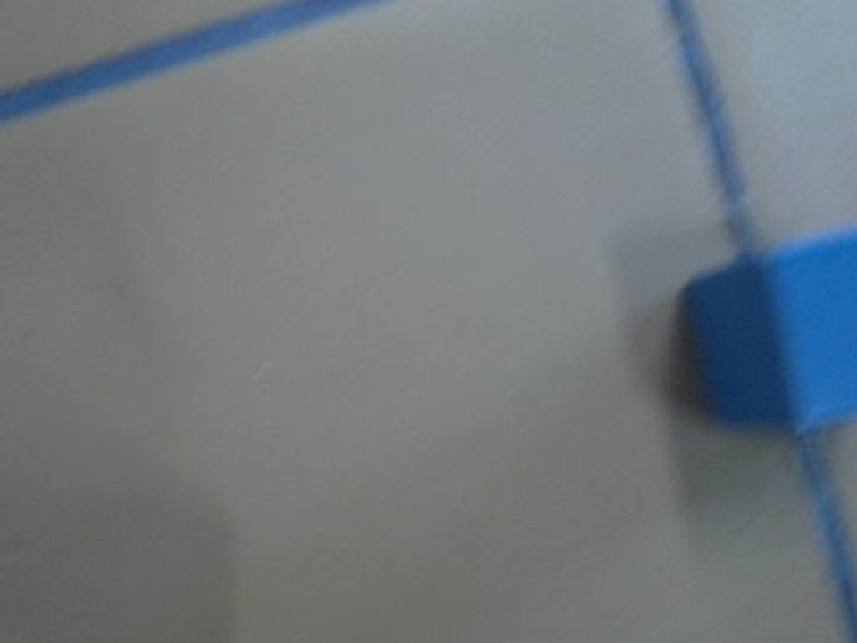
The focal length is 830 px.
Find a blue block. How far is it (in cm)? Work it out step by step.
Position in the image: (798, 331)
Edges: (792, 244), (833, 423)
Span in the image = √((833 - 792)² + (423 - 244)²) = 184 px
Actual span ≈ 5.2 cm
Depth = focal length × actual span / span in the image = 830 × 5.2 / 184 = 23.5 cm
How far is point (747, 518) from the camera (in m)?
0.279
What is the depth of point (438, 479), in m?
0.274
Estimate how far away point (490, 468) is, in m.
0.275
